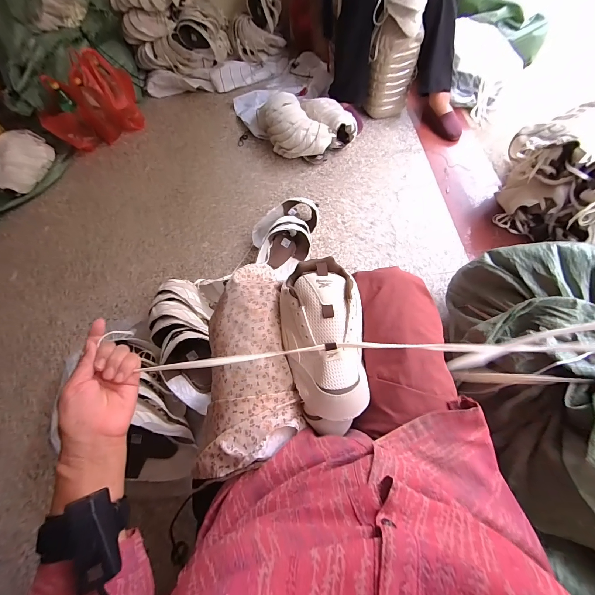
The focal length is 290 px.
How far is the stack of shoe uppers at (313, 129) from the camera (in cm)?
116.4
